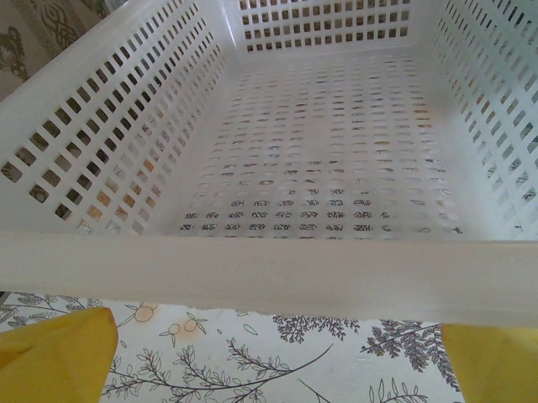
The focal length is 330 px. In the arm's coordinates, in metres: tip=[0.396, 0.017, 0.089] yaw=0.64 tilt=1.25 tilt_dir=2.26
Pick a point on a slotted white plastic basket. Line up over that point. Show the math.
Slotted white plastic basket: at (252, 269)
Where the gripper would land: (278, 321)
Offset right in the image ≈ 0.000 m
Offset up in the image ≈ -0.004 m
Image right, in the arm's axes = (cos(yaw), sin(yaw)) = (cos(0.64), sin(0.64)) = (0.802, 0.597)
Image up, in the arm's axes = (-sin(yaw), cos(yaw)) = (-0.597, 0.802)
Move = offset right × image right + offset up × image up = 0.000 × (0.802, 0.597) + (-0.004) × (-0.597, 0.802) = (0.002, -0.003) m
Target = tip + move = (0.396, 0.017) + (0.002, -0.003) = (0.398, 0.014) m
Length of the move = √(0.002² + (-0.003)²) = 0.004 m
Lined up before moving (within 0.02 m)? 0.004 < 0.02, so yes
